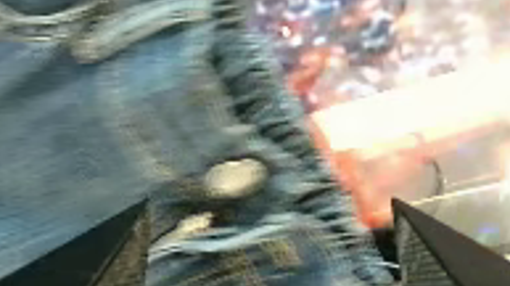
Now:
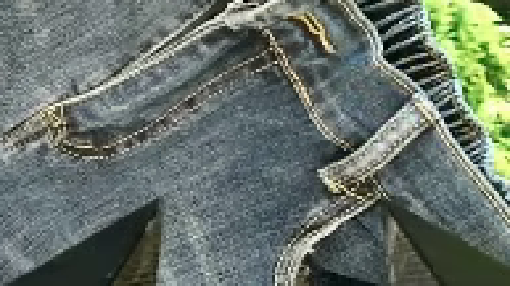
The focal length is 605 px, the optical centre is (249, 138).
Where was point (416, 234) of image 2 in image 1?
on the gripper
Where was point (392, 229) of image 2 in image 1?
on the gripper
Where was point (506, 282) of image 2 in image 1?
on the gripper
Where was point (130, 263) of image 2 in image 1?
on the gripper
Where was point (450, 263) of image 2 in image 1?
on the gripper
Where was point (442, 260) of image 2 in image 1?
on the gripper
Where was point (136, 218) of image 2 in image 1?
on the gripper
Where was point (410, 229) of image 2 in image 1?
on the gripper
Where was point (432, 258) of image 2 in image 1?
on the gripper
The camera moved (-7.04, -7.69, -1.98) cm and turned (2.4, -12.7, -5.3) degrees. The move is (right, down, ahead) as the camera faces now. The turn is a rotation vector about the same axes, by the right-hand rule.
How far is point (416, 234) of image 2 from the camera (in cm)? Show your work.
Same point in image 1: it moves with the camera, so can't triangulate
Estimated depth ~ 14.3 cm
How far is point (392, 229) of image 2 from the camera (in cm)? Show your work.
Same point in image 1: it moves with the camera, so can't triangulate
Estimated depth ~ 15.8 cm
